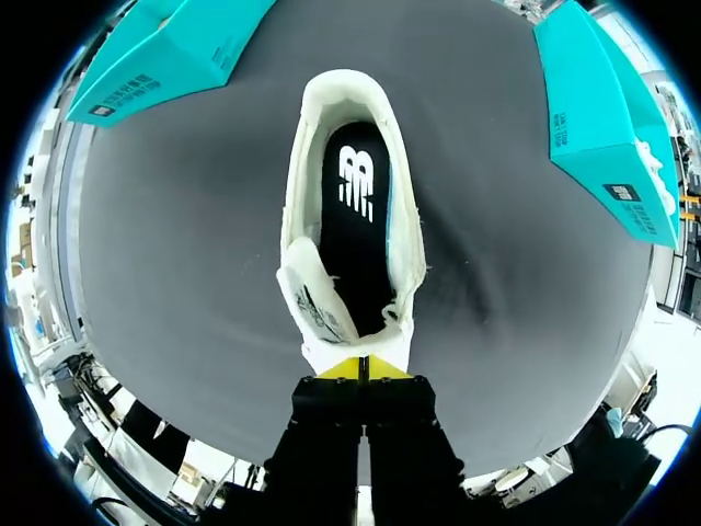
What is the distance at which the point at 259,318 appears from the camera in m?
0.236

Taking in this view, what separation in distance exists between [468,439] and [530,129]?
0.491 m

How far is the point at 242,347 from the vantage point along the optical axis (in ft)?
0.803

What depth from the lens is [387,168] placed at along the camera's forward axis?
0.163 metres

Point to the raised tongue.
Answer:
[315, 308]

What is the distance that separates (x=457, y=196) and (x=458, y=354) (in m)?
0.183

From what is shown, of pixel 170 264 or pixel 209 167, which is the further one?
pixel 170 264

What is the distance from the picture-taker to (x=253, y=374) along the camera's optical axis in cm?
25.4

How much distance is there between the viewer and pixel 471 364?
258 mm

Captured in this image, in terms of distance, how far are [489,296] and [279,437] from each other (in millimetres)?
380

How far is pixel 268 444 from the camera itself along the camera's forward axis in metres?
0.292

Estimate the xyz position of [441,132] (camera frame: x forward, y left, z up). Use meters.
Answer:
(0.196, -0.076, 0.140)

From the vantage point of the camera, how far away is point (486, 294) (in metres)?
0.237

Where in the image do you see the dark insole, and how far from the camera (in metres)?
(356, 219), 0.183 metres

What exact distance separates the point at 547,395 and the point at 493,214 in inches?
14.68

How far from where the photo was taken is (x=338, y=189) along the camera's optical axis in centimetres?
17.7

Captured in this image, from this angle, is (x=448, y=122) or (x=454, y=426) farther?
(x=454, y=426)

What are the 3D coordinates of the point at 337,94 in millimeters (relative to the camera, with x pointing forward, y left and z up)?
(100, 16, 97)
